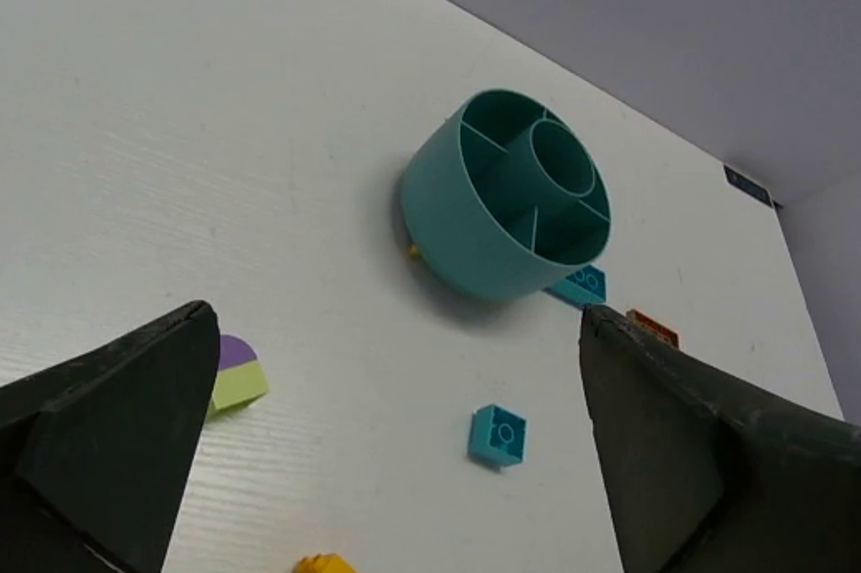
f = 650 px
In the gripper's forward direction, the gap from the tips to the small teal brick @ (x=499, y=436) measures 3.9 in.
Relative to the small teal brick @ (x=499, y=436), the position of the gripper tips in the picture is higher.
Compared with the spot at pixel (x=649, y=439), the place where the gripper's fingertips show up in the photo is higher.
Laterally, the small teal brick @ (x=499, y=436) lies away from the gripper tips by 2.3 in right.
